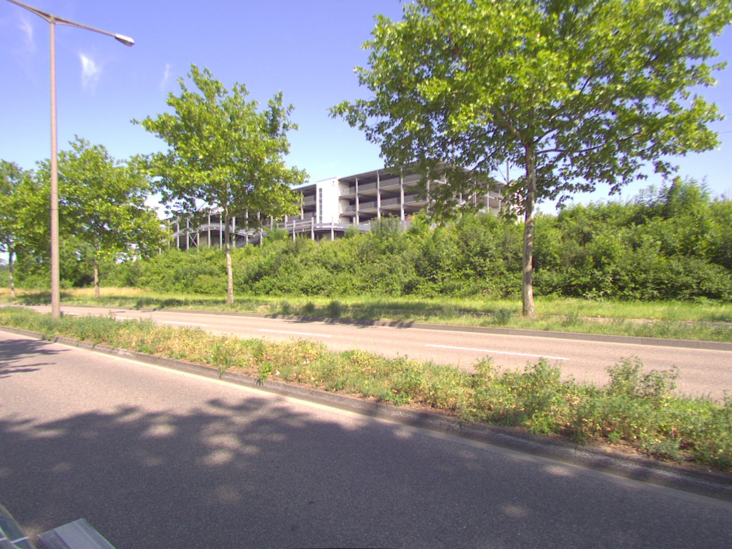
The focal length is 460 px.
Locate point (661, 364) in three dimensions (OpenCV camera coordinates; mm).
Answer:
(4946, 1470, 7903)

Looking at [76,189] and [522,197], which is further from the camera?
[76,189]

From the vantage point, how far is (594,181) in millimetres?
14349

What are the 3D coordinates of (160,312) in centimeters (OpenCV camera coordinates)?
(-1094, 196, 2383)

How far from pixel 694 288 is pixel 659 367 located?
15.4m

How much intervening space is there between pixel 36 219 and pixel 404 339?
30.6 metres

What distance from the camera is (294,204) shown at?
2681 centimetres

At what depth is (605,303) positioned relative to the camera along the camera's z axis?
20.2m

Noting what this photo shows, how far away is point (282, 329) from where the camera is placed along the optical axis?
47.5 feet

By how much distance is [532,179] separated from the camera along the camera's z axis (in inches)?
555

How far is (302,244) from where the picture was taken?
45197 millimetres

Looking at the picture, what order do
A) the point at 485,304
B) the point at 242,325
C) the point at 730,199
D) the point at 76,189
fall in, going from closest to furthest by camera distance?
the point at 242,325
the point at 485,304
the point at 730,199
the point at 76,189

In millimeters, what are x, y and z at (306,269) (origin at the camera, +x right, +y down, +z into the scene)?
(-5235, -413, 39864)

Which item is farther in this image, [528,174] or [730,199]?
[730,199]

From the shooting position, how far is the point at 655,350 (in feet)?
30.9

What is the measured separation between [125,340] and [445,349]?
6962mm

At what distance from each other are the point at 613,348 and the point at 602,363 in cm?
201

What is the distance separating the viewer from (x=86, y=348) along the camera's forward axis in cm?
1009

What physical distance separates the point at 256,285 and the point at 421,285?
54.4 feet

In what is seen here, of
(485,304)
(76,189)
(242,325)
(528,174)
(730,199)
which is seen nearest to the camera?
(528,174)

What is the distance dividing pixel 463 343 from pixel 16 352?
1039 cm

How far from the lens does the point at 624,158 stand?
14.2 m

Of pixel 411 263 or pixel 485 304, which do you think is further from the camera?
pixel 411 263
